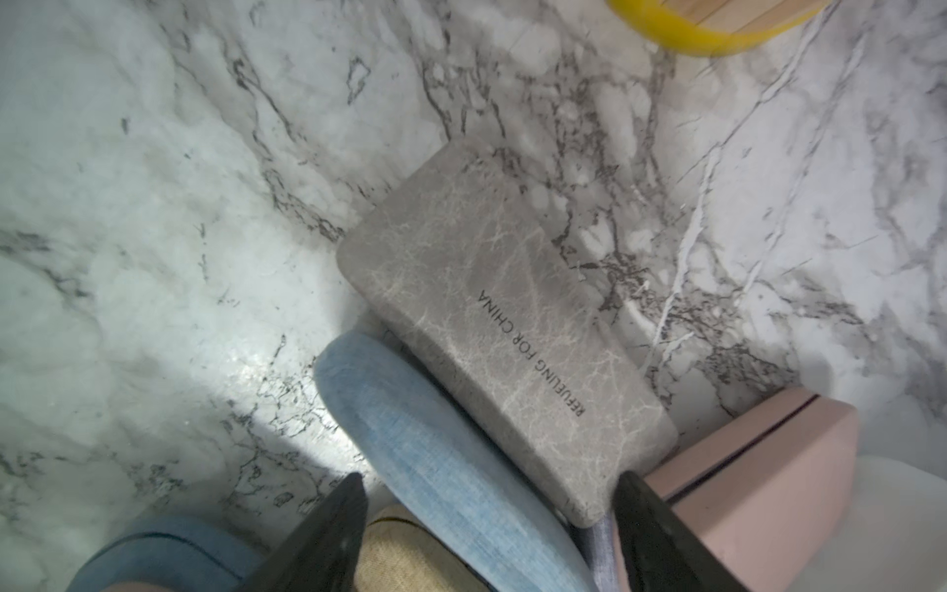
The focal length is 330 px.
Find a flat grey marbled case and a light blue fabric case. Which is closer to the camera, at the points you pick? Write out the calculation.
Flat grey marbled case: pixel (502, 334), depth ≈ 12.6 cm
Light blue fabric case: pixel (435, 451), depth ≈ 10.4 cm
Comparison: 10.4 < 12.6
Closer to the camera: light blue fabric case
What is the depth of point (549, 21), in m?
0.139
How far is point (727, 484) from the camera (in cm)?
14.5
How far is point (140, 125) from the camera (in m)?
0.121
